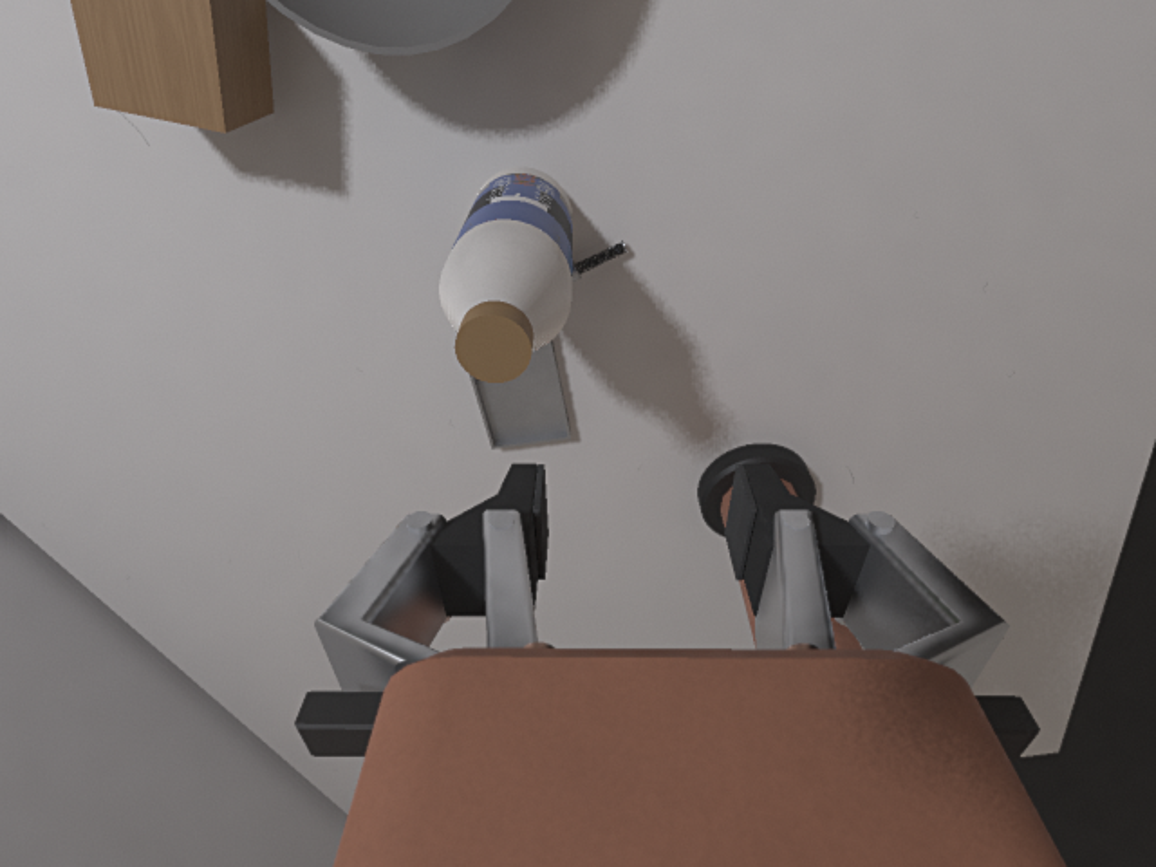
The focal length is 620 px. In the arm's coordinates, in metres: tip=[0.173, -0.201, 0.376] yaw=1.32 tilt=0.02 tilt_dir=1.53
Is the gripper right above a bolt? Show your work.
Bolt: pixel (596, 261)
Going straight down, the gripper lands at: (600, 177)
Error right in the image ≈ -0.002 m
Error up in the image ≈ -0.046 m
Image right, in the arm's axes = (cos(yaw), sin(yaw)) = (cos(1.32), sin(1.32)) = (0.248, 0.969)
Image up, in the arm's axes = (-sin(yaw), cos(yaw)) = (-0.969, 0.248)
Move = error right * image right + error up * image up = -0.002 * (0.248, 0.969) + (-0.046) * (-0.969, 0.248) = (0.044, -0.013) m
Target = tip + move = (0.173, -0.201) + (0.044, -0.013) = (0.217, -0.214) m
Length of the move = sqrt(0.044^2 + (-0.013)^2) = 0.046 m
Lined up (within 0.02 m)? 0.046 >= 0.02, so no
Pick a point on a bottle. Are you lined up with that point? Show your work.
Bottle: pixel (510, 273)
Going straight down, the gripper lands at: (600, 177)
Error right in the image ≈ -0.040 m
Error up in the image ≈ -0.003 m
Image right, in the arm's axes = (cos(yaw), sin(yaw)) = (cos(1.32), sin(1.32)) = (0.248, 0.969)
Image up, in the arm's axes = (-sin(yaw), cos(yaw)) = (-0.969, 0.248)
Move = error right * image right + error up * image up = -0.040 * (0.248, 0.969) + (-0.003) * (-0.969, 0.248) = (-0.007, -0.040) m
Target = tip + move = (0.173, -0.201) + (-0.007, -0.040) = (0.166, -0.241) m
Length of the move = sqrt((-0.007)^2 + (-0.040)^2) = 0.041 m
Lined up (within 0.02 m)? 0.041 >= 0.02, so no
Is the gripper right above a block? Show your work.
Block: pixel (177, 60)
Going straight down, the gripper lands at: (600, 177)
Error right in the image ≈ -0.191 m
Error up in the image ≈ 0.068 m
Image right, in the arm's axes = (cos(yaw), sin(yaw)) = (cos(1.32), sin(1.32)) = (0.248, 0.969)
Image up, in the arm's axes = (-sin(yaw), cos(yaw)) = (-0.969, 0.248)
Move = error right * image right + error up * image up = -0.191 * (0.248, 0.969) + 0.068 * (-0.969, 0.248) = (-0.113, -0.168) m
Target = tip + move = (0.173, -0.201) + (-0.113, -0.168) = (0.060, -0.369) m
Length of the move = sqrt((-0.113)^2 + (-0.168)^2) = 0.202 m
Lined up (within 0.02 m)? 0.202 >= 0.02, so no
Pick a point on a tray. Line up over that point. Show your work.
Tray: pixel (526, 405)
Going straight down, the gripper lands at: (600, 177)
Error right in the image ≈ -0.053 m
Error up in the image ≈ -0.156 m
Image right, in the arm's axes = (cos(yaw), sin(yaw)) = (cos(1.32), sin(1.32)) = (0.248, 0.969)
Image up, in the arm's axes = (-sin(yaw), cos(yaw)) = (-0.969, 0.248)
Move = error right * image right + error up * image up = -0.053 * (0.248, 0.969) + (-0.156) * (-0.969, 0.248) = (0.138, -0.090) m
Target = tip + move = (0.173, -0.201) + (0.138, -0.090) = (0.311, -0.291) m
Length of the move = sqrt(0.138^2 + (-0.090)^2) = 0.165 m
Lined up before moving (within 0.02 m)? 0.165 >= 0.02, so no
